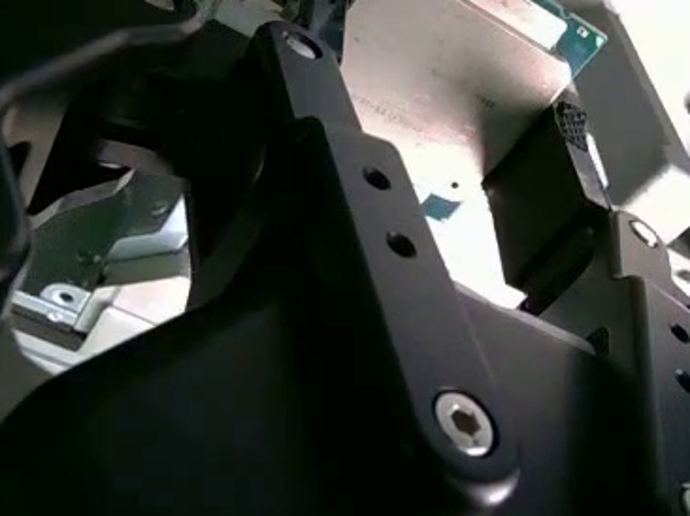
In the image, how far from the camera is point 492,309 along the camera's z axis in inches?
3.78

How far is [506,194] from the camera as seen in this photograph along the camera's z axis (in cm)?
15.5

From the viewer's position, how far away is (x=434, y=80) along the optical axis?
14.6 cm

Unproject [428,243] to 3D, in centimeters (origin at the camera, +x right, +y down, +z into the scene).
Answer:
(1.0, -0.2, 8.6)

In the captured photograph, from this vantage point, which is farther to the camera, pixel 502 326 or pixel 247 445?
pixel 502 326

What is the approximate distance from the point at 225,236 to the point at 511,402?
0.155 ft

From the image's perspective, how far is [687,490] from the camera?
7.7 cm

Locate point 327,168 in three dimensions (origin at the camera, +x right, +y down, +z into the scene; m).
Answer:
(-0.002, -0.011, 0.088)

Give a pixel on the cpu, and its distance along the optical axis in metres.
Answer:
(459, 38), 0.143 metres

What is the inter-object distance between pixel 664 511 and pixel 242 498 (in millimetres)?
42

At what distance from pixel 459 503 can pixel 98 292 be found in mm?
236

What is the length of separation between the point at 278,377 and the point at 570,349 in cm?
4.3

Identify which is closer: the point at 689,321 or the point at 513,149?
the point at 689,321

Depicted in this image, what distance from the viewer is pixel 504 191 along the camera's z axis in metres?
0.16

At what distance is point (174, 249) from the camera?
0.27 metres

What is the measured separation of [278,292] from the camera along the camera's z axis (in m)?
0.08

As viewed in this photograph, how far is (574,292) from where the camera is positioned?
120mm

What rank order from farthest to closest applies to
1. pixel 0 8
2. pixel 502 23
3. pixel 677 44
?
pixel 677 44 → pixel 502 23 → pixel 0 8
